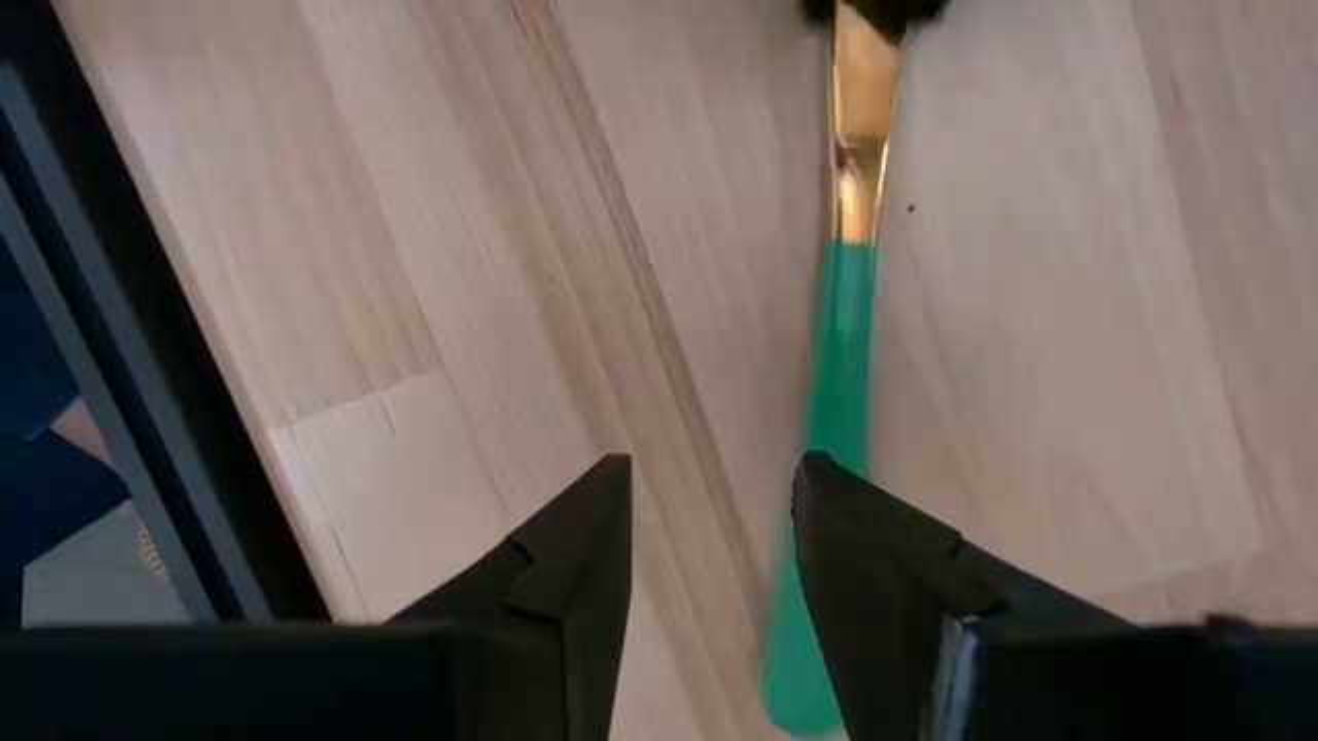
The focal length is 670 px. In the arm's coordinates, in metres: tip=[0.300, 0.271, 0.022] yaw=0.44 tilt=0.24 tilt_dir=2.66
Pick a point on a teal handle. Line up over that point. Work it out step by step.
Teal handle: at (835, 392)
Spot straight below the gripper: (730, 440)
Offset right in the image ≈ 0.020 m
Offset up in the image ≈ 0.010 m
Image right, in the arm's axes = (cos(yaw), sin(yaw)) = (cos(0.44), sin(0.44)) = (0.905, 0.426)
Image up, in the arm's axes = (-sin(yaw), cos(yaw)) = (-0.426, 0.905)
Move = offset right × image right + offset up × image up = 0.020 × (0.905, 0.426) + 0.010 × (-0.426, 0.905) = (0.014, 0.018) m
Goal = tip + move = (0.300, 0.271) + (0.014, 0.018) = (0.314, 0.289) m
Distance to move = √(0.014² + 0.018²) = 0.023 m
Lined up before the move (within 0.02 m)? 0.023 ≥ 0.02, so no
